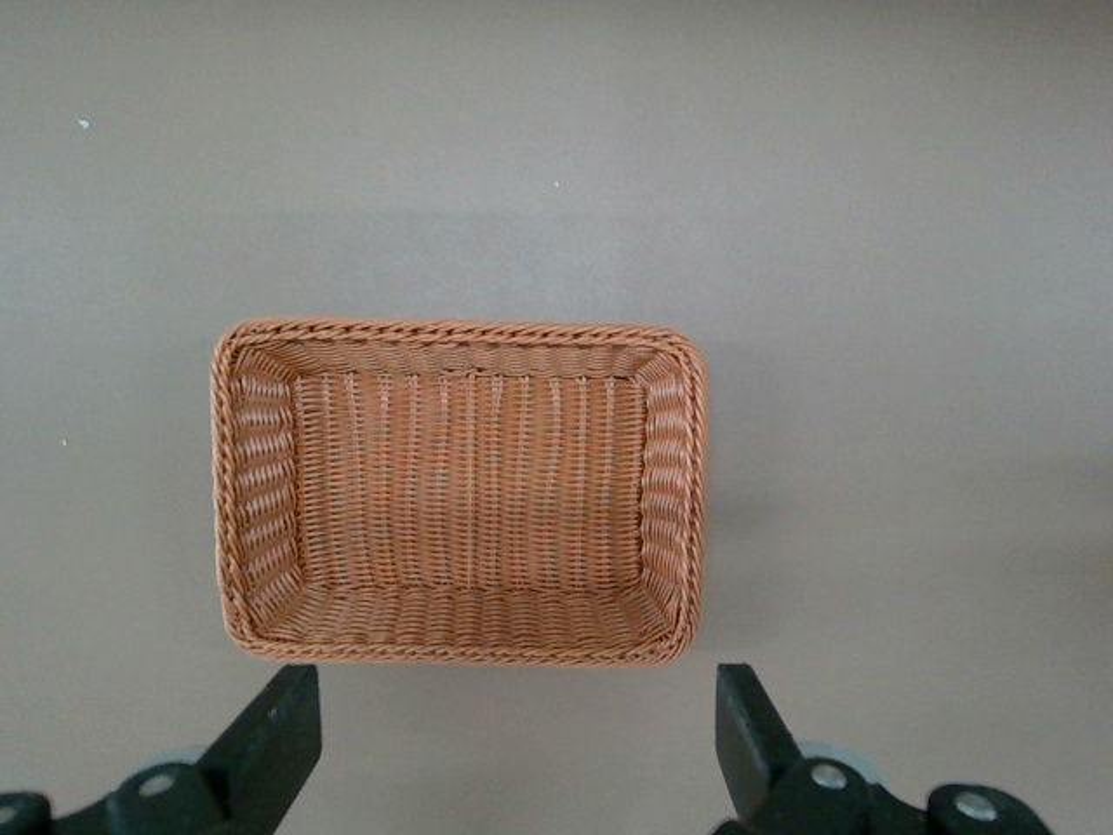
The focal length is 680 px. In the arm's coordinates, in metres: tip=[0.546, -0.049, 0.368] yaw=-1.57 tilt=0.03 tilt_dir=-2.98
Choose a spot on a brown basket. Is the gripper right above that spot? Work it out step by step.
Brown basket: at (446, 491)
Going straight down, the gripper lands at: (546, 448)
Error right in the image ≈ -0.079 m
Error up in the image ≈ -0.032 m
Image right, in the arm's axes = (cos(yaw), sin(yaw)) = (cos(-1.57), sin(-1.57)) = (0.001, -1.000)
Image up, in the arm's axes = (-sin(yaw), cos(yaw)) = (1.000, 0.001)
Move = error right × image right + error up × image up = -0.079 × (0.001, -1.000) + (-0.032) × (1.000, 0.001) = (-0.032, 0.079) m
Goal = tip + move = (0.546, -0.049) + (-0.032, 0.079) = (0.514, 0.030) m
Length of the move = √((-0.032)² + 0.079²) = 0.085 m
Lined up (within 0.02 m)? 0.085 ≥ 0.02, so no
